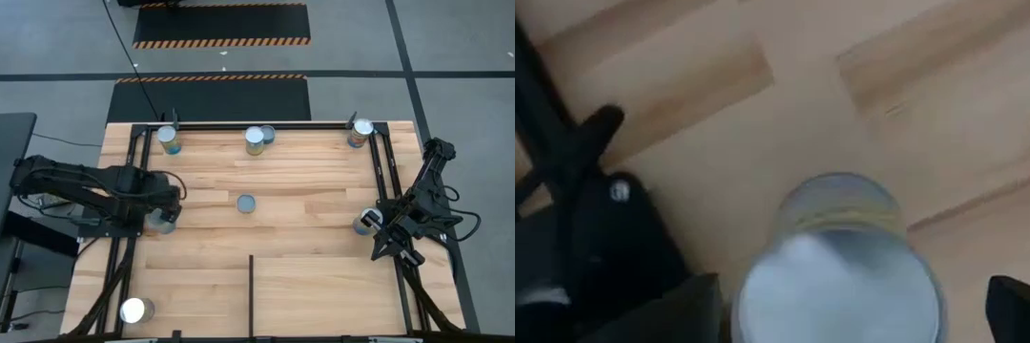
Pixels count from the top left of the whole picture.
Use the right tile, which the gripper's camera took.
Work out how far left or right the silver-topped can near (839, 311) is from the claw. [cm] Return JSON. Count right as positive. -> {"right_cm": -0.5}
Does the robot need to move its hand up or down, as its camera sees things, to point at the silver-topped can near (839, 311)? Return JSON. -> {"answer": "down"}
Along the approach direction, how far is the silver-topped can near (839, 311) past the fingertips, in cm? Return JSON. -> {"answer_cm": 2.4}
